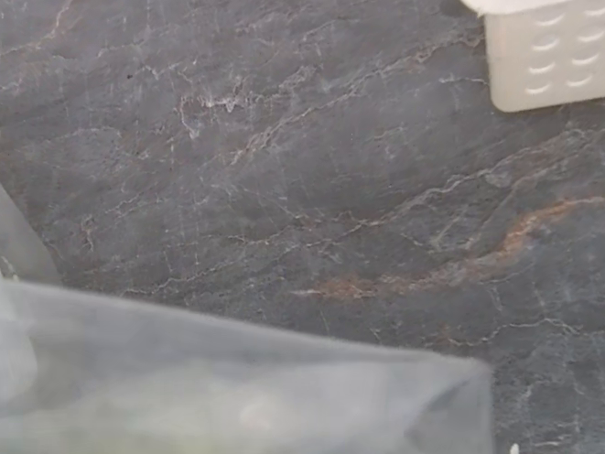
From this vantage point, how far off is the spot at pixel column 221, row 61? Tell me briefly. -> It's about 14.6 in away.
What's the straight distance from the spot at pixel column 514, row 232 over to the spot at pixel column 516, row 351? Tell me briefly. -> My estimate is 2.0 in.
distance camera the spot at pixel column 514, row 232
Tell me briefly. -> Estimated at 11.7 in.
